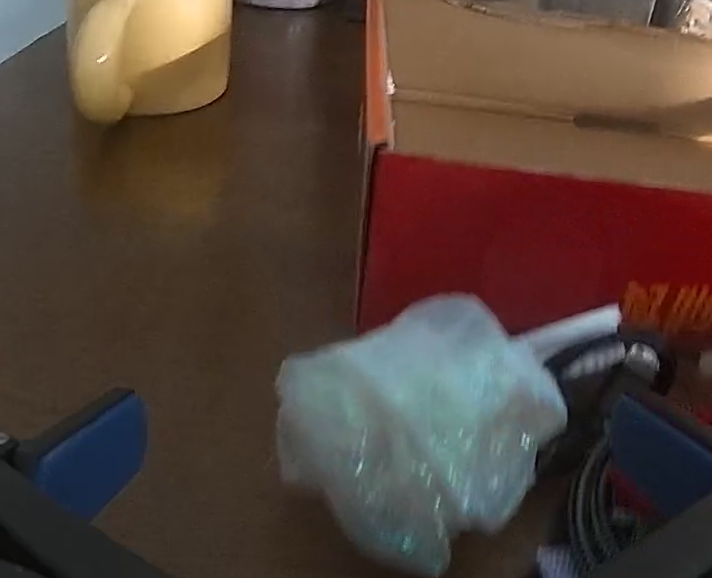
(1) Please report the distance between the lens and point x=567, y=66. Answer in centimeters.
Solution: 41.1 centimeters
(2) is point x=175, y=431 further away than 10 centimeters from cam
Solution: Yes
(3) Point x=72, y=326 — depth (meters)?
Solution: 0.240 meters
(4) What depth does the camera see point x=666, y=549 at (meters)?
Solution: 0.070 meters
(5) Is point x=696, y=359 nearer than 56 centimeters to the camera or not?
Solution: Yes
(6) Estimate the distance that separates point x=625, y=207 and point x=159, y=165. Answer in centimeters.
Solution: 22.0 centimeters
